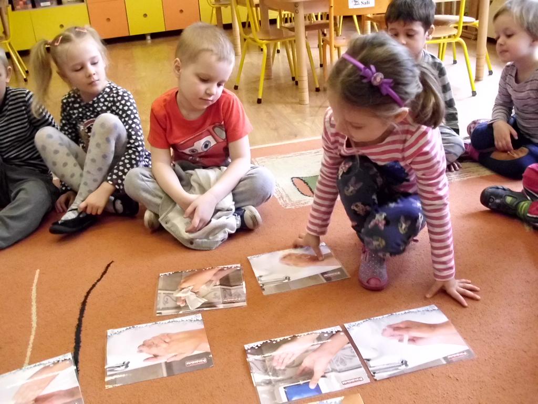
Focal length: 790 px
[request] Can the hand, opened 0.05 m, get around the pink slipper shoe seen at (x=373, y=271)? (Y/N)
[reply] N
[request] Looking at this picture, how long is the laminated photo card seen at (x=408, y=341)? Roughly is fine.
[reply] About 0.3 m
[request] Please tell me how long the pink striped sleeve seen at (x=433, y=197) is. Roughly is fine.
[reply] About 0.4 m
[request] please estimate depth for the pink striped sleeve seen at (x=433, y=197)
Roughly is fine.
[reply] About 2.0 m
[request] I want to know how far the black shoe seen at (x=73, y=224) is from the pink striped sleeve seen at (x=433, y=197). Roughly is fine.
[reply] About 1.2 m
